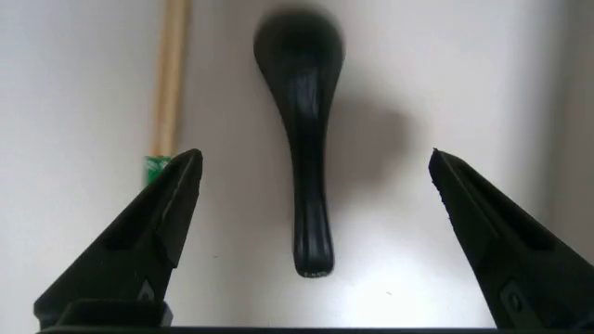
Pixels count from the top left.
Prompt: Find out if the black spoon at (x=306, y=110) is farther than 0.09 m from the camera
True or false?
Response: true

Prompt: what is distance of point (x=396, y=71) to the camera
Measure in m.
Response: Close to 0.18 m.

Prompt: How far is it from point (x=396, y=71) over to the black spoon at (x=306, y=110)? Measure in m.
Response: Around 0.06 m.

